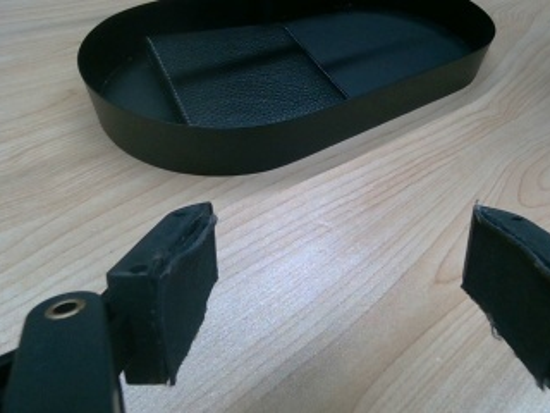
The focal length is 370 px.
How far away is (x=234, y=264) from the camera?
158 millimetres

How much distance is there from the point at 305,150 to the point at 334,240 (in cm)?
5.6

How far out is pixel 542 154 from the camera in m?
0.215

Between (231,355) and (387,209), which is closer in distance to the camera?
(231,355)

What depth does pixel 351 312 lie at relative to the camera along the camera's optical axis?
0.144 metres

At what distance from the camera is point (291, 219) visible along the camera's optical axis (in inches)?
6.89

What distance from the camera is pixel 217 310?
0.145 metres

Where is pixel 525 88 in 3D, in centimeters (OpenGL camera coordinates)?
(18.9, 8.9, -26.5)

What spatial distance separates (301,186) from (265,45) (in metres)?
0.115

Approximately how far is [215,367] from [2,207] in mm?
124

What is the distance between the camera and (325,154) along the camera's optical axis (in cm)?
20.7

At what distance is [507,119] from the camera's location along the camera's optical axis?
238mm

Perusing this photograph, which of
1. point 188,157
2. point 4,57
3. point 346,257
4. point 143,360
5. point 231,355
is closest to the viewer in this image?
point 143,360

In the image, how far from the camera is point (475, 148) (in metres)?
0.215

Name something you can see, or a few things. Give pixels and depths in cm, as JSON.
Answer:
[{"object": "tray", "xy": [198, 147], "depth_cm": 17.8}]

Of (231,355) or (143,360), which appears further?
(231,355)

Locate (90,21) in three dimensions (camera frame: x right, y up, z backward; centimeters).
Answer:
(-14.5, 14.5, -30.2)

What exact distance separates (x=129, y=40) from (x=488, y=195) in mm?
242
